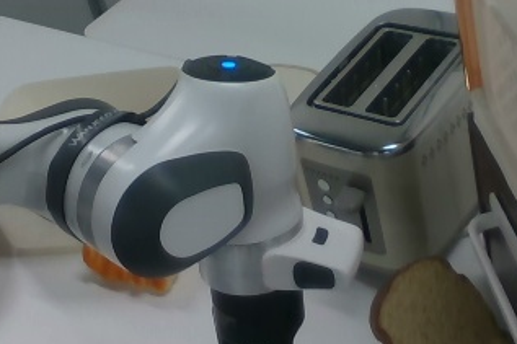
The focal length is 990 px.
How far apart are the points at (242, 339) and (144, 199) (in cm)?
19.2
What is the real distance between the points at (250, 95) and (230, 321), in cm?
20.0
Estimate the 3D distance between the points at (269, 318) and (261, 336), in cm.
1.7
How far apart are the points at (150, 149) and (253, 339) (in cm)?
20.4
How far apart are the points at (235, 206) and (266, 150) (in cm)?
4.9
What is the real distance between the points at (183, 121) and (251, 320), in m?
0.19
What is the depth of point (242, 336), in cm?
78.6
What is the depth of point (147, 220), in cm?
65.9
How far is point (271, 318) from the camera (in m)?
0.78
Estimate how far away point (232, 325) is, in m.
0.79
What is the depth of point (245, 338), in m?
0.79
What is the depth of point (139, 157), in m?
0.68
